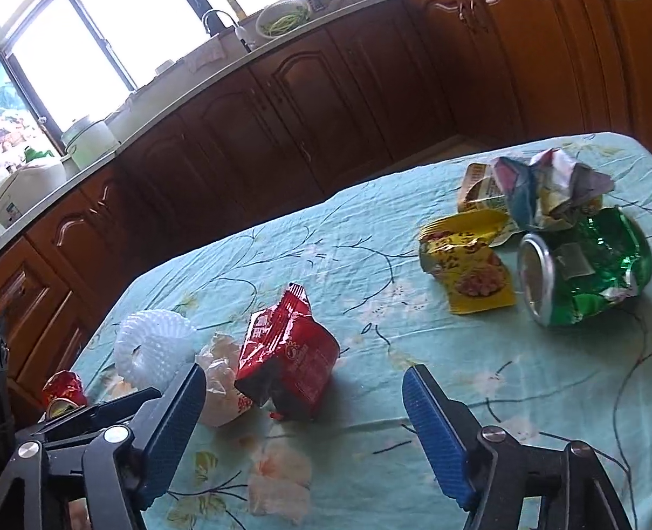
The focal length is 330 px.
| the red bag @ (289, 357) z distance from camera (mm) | 168 |
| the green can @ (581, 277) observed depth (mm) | 145 |
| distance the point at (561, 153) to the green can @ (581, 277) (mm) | 68 |
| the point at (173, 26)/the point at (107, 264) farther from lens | point at (173, 26) |
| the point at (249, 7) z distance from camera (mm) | 1376 |
